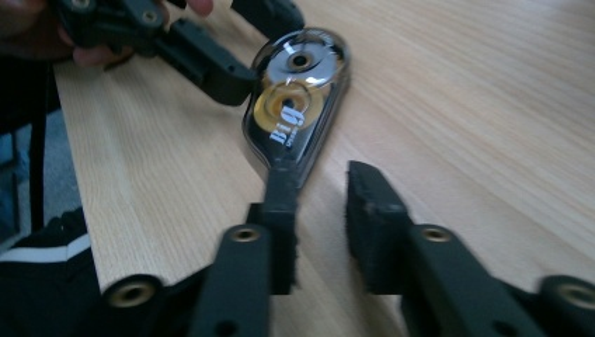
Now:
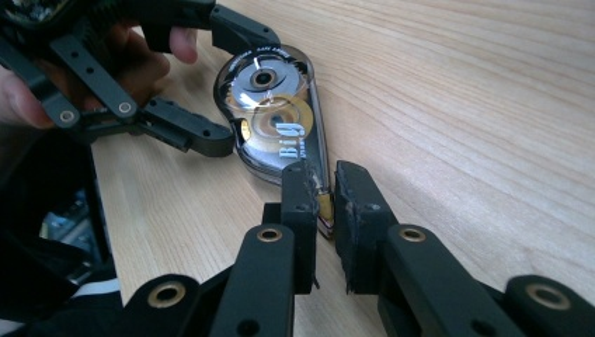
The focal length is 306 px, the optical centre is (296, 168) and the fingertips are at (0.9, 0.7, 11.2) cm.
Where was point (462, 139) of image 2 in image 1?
[487, 161]
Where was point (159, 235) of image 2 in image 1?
[149, 203]
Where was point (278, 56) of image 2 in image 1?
[323, 43]
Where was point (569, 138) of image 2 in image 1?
[581, 178]
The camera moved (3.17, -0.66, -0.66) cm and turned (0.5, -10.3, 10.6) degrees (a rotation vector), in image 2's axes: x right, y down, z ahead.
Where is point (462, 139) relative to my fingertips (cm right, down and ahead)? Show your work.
In image 1: (487, 161)
Lens distortion: small
Corrected for the turn = (487, 161) rotated by (-0.5, 10.3, -10.6) degrees = (568, 117)
Shift in x = 568 - 462 = 106 px
Pixels from centre = 568 - 296 = 272 px
Depth = (focal length · move right - pixels from centre · move ahead) / shift = (306 · 3.17 - 272 · (-0.66)) / 106 = (970.02 - (-179.52)) / 106 = 1149.54 / 106 = 10.8 cm
Right of the camera = (x - centre x) · depth / focal length = (462 - 296) · 10.8 / 306 = 5.9 cm
Down from the camera = (y - centre y) · depth / focal length = (139 - 168) · 10.8 / 306 = -1.0 cm
From the fingertips = (right, down, depth) - fingertips = (5.9, -1.0, 10.8) - (0.9, 0.7, 11.2) = (5.0, -1.7, -0.4) cm
Is that point where the fingertips would close? maybe
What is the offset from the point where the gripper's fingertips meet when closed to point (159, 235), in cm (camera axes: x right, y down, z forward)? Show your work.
In image 1: (149, 203)
Lens distortion: small
Corrected for the turn = (149, 203) rotated by (-0.5, 10.3, -10.6) degrees = (220, 223)
Shift in x = 220 - 159 = 61 px
Pixels from centre = 220 - 296 = -76 px
Depth = (focal length · move right - pixels from centre · move ahead) / shift = (306 · 3.17 - (-76) · (-0.66)) / 61 = (970.02 - 50.16) / 61 = 919.86 / 61 = 15.1 cm
Right of the camera = (x - centre x) · depth / focal length = (159 - 296) · 15.1 / 306 = -6.8 cm
Down from the camera = (y - centre y) · depth / focal length = (235 - 168) · 15.1 / 306 = 3.3 cm
From the fingertips = (right, down, depth) - fingertips = (-6.8, 3.3, 15.1) - (0.9, 0.7, 11.2) = (-7.7, 2.6, 3.9) cm
Is that point where the fingertips would close? no
